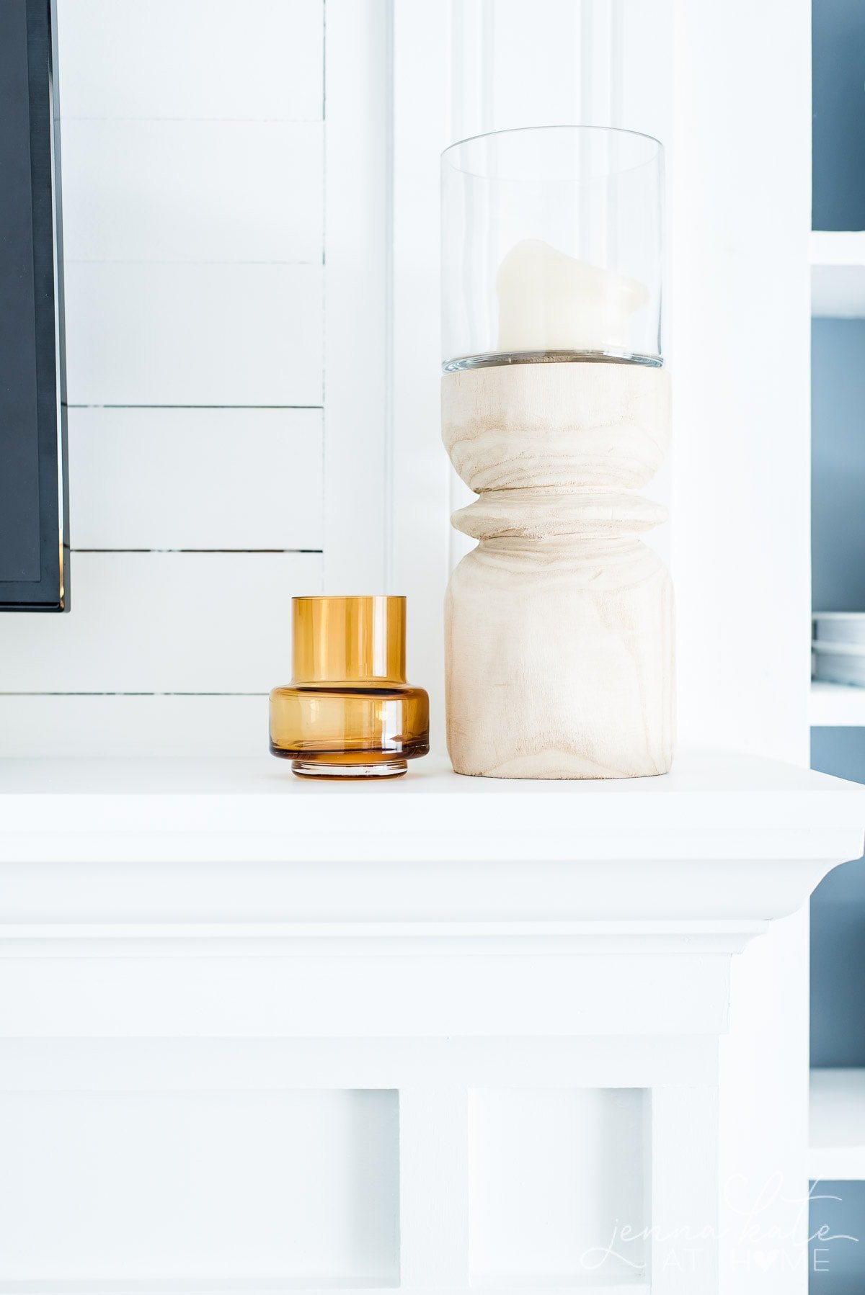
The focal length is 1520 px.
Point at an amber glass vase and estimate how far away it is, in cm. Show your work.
Location: (349, 692)
Edges: (349, 598), (349, 777)
Size in the image = 777 - 598 = 179 px
Real size ≈ 12.8 cm
Depth = focal length × real size / size in the image = 1520 × 12.8 / 179 = 108.7 cm
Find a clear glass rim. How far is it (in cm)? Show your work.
Location: (542, 130)
Edges: (441, 153), (659, 140)
Size in the image = √((659 - 441)² + (153 - 140)²) = 218 px
Real size ≈ 16.5 cm
Depth = focal length × real size / size in the image = 1520 × 16.5 / 218 = 115.0 cm
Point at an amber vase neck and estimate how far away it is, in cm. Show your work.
Location: (349, 640)
Edges: (292, 642), (405, 637)
Size in the image = √((405 - 292)² + (642 - 637)²) = 113 px
Real size ≈ 8.2 cm
Depth = focal length × real size / size in the image = 1520 × 8.2 / 113 = 110.3 cm
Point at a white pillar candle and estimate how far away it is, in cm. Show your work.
Location: (561, 302)
Edges: (497, 289), (631, 315)
Size in the image = √((631 - 497)² + (315 - 289)²) = 136 px
Real size ≈ 9.7 cm
Depth = focal length × real size / size in the image = 1520 × 9.7 / 136 = 108.4 cm
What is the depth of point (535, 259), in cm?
108.7
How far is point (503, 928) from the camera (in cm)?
107.6
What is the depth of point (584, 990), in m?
1.110
